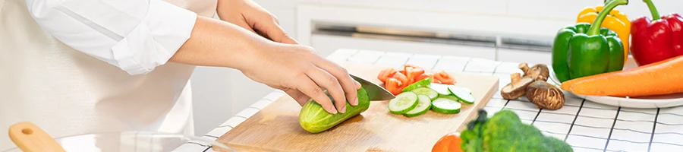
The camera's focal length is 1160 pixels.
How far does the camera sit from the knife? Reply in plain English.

The camera is 1.51 metres from the knife.

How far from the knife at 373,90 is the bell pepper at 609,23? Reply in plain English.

Somewhere around 0.38 metres.

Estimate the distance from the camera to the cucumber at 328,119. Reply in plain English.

Close to 1.42 metres.

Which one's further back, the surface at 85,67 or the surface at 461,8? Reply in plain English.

The surface at 461,8 is more distant.

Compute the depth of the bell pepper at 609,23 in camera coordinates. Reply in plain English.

It's 1.66 metres away.

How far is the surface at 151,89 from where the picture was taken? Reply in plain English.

About 1.55 metres.

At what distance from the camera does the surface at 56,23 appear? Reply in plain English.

It's about 1.31 metres away.

